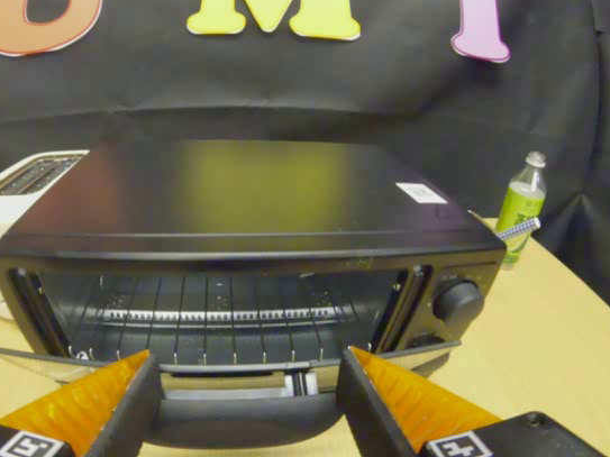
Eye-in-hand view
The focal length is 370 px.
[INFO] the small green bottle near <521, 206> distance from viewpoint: 0.475 metres
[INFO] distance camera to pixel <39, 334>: 0.194 metres
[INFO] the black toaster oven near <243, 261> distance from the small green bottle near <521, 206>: 0.459 metres
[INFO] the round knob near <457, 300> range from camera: 0.225 metres
